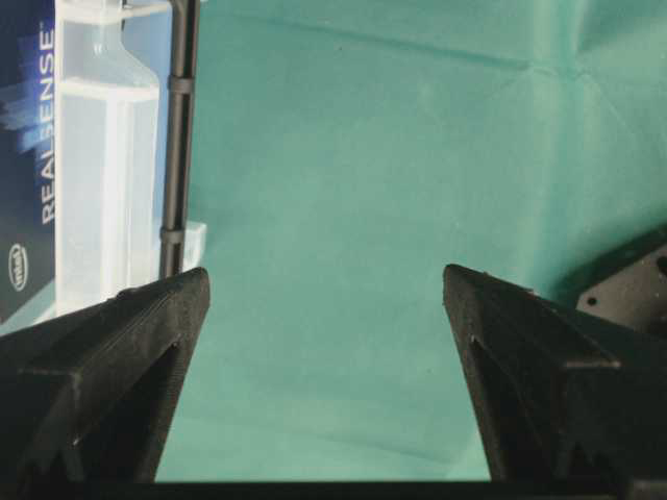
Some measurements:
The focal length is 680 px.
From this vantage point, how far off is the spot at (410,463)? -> 42.2 centimeters
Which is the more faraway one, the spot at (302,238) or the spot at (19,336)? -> the spot at (302,238)
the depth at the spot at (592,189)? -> 35.3 centimeters
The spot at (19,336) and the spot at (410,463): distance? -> 35.2 centimeters
